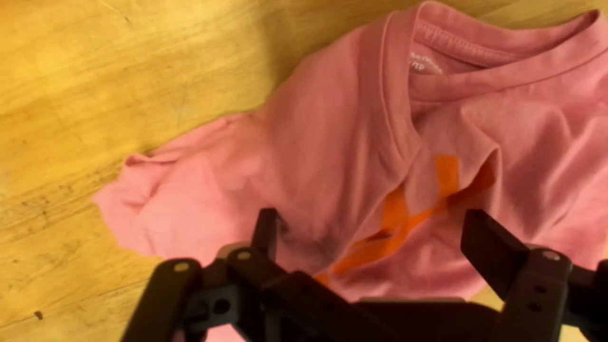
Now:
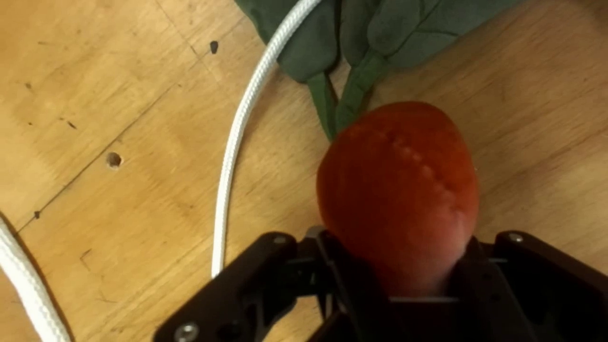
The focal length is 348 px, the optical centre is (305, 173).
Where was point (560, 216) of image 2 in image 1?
[36, 49]
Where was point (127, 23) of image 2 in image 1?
out of view
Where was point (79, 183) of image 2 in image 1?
out of view
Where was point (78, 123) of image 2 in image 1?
out of view
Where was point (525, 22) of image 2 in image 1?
out of view
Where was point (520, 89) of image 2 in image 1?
out of view
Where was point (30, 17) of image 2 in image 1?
out of view
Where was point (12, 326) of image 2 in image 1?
out of view
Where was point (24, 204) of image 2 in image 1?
out of view
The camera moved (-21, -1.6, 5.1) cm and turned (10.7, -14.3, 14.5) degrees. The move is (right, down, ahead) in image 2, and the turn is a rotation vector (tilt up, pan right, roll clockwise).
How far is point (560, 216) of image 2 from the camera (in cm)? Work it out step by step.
Match in image 1: (36, 49)
Lens distortion: small
Without the rotation = (36, 49) rotated by (-10.7, 14.3, -14.5) degrees = (149, 179)
Disparity in x = 149 - 560 = -411 px
Pixels from centre = 149 - 305 = -156 px
Depth = (focal length * move right - pixels from centre * move ahead) / disparity = (348 * (-21) - (-156) * 5.1) / (-411) = (-7308 - (-795.6)) / (-411) = -6512.4 / (-411) = 15.8 cm
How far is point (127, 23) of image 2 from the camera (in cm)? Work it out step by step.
Match in image 1: out of view, so can't triangulate
Estimated depth: about 19.1 cm
